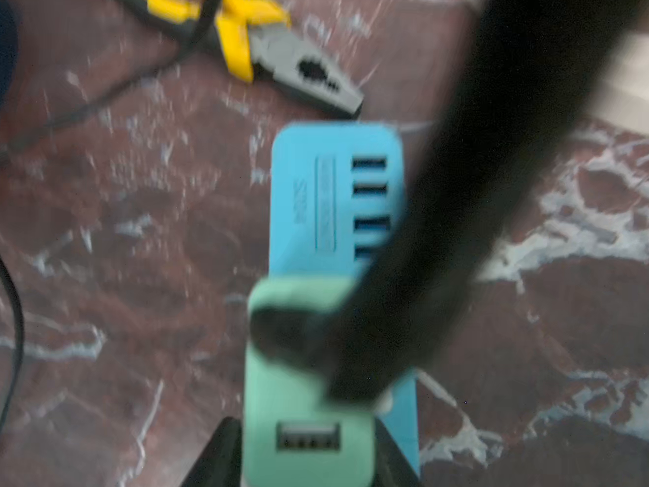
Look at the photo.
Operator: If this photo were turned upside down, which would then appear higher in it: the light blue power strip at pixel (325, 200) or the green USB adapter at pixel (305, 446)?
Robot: The green USB adapter
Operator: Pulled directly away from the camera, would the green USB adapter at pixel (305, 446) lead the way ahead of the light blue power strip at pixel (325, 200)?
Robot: No
